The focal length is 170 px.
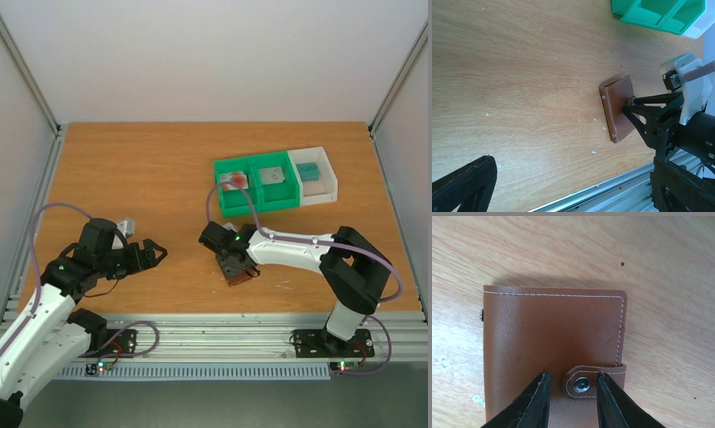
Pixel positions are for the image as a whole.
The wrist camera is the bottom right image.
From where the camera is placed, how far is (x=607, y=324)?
0.096 metres

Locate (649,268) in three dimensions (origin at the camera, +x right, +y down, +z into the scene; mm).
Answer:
(49, -33, 111)

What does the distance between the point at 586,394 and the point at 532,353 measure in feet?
0.123

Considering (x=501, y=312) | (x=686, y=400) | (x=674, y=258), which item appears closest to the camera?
(x=501, y=312)

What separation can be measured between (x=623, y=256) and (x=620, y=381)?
0.247 ft

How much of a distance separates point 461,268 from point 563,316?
6.0 cm

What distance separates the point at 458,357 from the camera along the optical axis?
0.330 feet

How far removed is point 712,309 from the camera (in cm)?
12.5

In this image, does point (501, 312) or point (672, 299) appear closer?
point (501, 312)

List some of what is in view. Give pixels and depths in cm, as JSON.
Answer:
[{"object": "brown card holder", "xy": [551, 331], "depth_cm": 9.1}]

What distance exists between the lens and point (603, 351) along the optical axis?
9.8cm

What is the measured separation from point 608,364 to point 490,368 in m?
0.065

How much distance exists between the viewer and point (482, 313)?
94mm

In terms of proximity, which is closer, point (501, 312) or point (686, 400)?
point (501, 312)

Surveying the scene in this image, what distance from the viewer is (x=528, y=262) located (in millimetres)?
98

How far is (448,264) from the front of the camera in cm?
9.1

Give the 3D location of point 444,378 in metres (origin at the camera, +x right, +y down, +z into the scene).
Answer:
(-0.076, 0.034, 0.101)

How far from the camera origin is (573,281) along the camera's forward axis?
0.341ft
